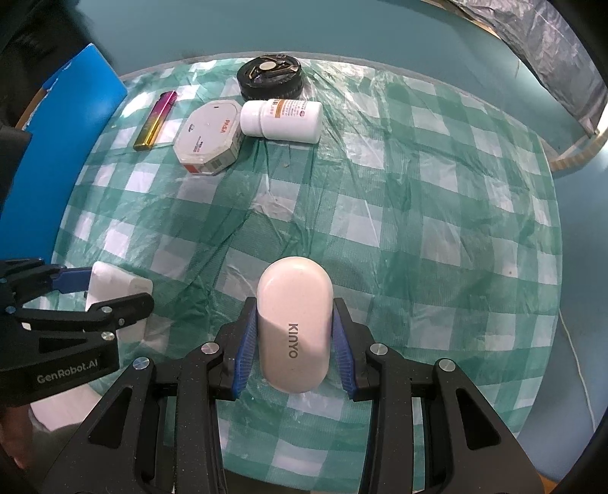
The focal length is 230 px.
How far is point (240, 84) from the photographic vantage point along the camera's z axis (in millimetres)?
166

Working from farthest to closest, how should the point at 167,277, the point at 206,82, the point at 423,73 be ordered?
the point at 423,73
the point at 206,82
the point at 167,277

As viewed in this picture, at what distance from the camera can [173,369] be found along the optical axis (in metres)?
0.067

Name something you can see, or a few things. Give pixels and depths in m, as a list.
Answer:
- white plastic bottle [282,121]: 0.142 m
- rounded white plastic case [293,327]: 0.100 m

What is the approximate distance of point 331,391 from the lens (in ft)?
0.408

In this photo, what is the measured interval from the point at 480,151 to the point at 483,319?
149 millimetres

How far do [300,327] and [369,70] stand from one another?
0.248 meters

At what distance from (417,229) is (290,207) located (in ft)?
0.289

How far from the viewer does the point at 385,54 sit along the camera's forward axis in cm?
50.1

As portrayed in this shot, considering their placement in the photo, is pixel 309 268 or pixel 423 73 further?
pixel 423 73

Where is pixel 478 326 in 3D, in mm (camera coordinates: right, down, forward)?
(133, 58, 123)

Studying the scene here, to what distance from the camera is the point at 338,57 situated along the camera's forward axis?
56.5 centimetres

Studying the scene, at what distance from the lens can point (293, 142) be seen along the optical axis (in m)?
0.168

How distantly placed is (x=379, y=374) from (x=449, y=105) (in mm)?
248

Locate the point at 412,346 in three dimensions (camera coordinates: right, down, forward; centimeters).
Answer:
(7.5, 6.4, 12.6)

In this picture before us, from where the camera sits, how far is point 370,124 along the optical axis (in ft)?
0.548

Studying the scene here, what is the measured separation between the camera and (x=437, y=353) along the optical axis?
123mm

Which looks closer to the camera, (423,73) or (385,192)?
(385,192)
